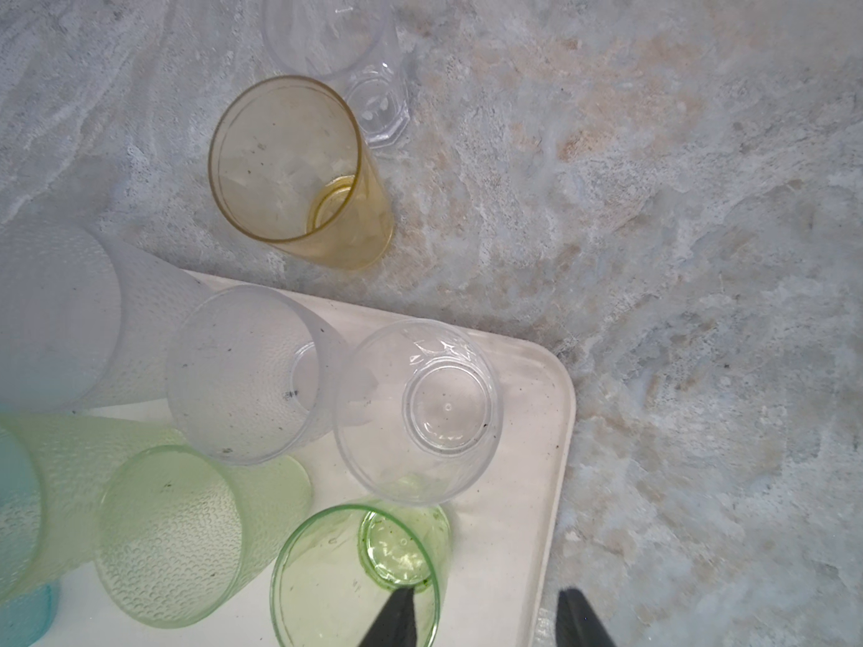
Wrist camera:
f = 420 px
Suppose a fan blew on the frosted tumbler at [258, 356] from the side that faces the centre of the picture. Which way would it get pushed, right or left?
left

As the wrist camera sees it, which direction, left or right, takes the gripper away from contact with the frosted tumbler?
right

